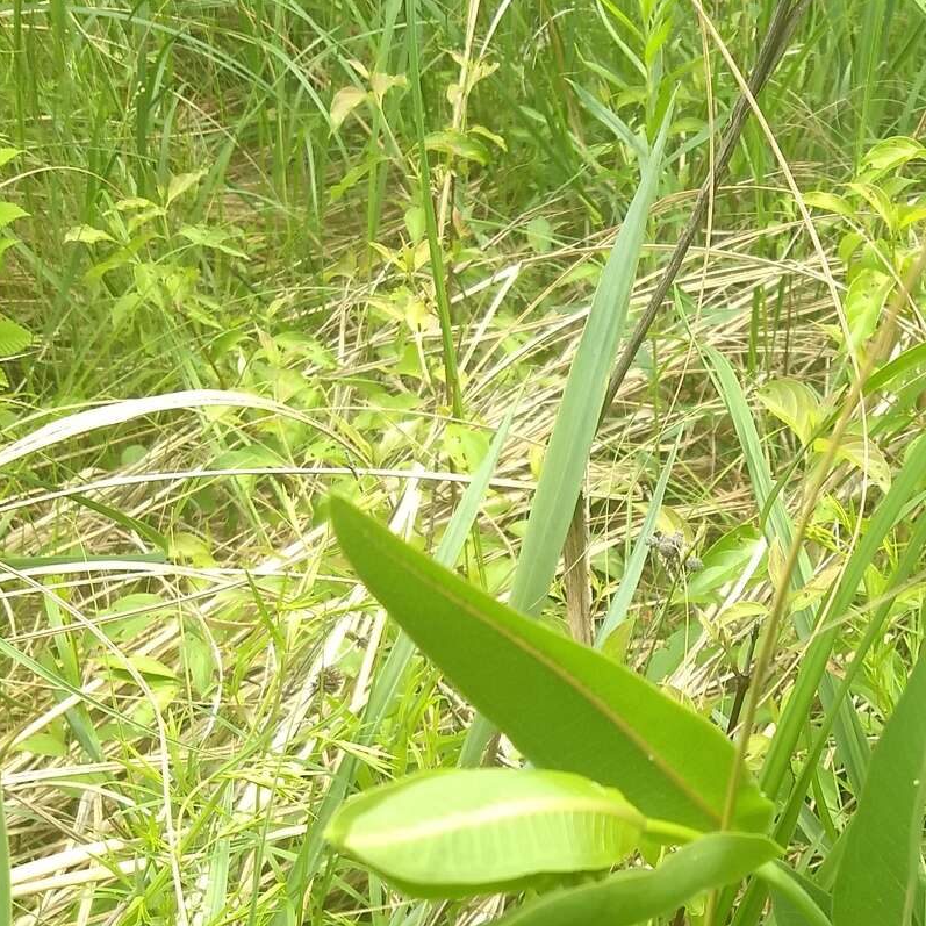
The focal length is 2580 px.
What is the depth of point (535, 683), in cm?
52.4
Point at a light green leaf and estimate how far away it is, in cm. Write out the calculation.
Pixel: (582, 401)
Edges: (525, 610), (668, 120)
Size in the image = √((668 − 525)² + (610 − 120)²) = 510 px
Real size ≈ 14.9 cm
Distance from the camera = focal length × real size / size in the image = 2580 × 14.9 / 510 = 75.4 cm
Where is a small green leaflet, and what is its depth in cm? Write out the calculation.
Pixel: (557, 690)
Edges: (332, 524), (761, 828)
Size in the image = √((761 − 332)² + (828 − 524)²) = 526 px
Real size ≈ 10.8 cm
Distance from the camera = focal length × real size / size in the image = 2580 × 10.8 / 526 = 53.0 cm
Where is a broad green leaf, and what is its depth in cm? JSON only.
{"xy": [897, 801], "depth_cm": 61.6}
